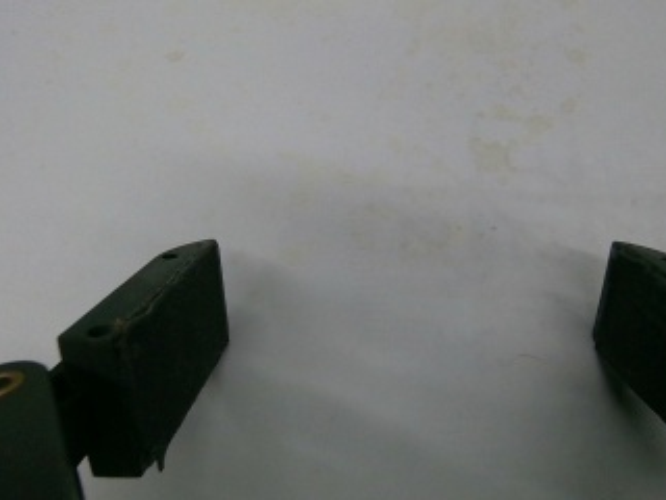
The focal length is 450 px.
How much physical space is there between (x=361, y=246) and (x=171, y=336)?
55 millimetres

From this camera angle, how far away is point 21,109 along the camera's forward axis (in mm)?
143

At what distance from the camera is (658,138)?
0.408ft

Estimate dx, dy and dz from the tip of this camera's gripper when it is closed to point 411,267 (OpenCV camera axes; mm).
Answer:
(1, -2, 2)

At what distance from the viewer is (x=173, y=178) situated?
129mm

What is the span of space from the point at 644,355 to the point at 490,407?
0.035 meters

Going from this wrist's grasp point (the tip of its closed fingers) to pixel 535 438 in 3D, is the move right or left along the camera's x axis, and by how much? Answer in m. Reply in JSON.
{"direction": "right", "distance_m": 0.026}

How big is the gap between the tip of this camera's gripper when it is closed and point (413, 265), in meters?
0.004

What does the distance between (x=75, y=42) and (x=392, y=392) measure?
0.149 metres

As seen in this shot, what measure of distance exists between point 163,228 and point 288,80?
0.059m

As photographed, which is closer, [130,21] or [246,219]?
[246,219]

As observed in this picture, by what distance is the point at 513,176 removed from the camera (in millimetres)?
122

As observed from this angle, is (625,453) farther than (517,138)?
No

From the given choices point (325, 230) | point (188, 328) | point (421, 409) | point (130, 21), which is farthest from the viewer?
point (130, 21)

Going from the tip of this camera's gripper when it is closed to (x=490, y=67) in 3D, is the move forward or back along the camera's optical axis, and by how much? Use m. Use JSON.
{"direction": "forward", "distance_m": 0.028}

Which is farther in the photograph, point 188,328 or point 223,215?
point 223,215

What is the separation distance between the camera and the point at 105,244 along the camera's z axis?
0.121m

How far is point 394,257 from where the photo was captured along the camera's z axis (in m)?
0.115

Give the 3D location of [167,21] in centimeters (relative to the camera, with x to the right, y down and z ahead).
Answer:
(-5.5, -7.7, 15.6)

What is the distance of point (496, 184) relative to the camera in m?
0.121

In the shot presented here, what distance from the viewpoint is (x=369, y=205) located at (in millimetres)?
121

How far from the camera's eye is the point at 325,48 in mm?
147

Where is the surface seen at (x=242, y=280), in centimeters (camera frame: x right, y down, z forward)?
(-2.2, 0.8, 11.5)

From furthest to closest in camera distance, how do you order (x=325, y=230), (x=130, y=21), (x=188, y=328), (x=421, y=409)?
(x=130, y=21) → (x=325, y=230) → (x=421, y=409) → (x=188, y=328)

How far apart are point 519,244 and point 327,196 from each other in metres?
0.052

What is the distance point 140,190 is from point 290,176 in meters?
0.041

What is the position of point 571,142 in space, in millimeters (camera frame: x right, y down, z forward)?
(69, -31, 126)
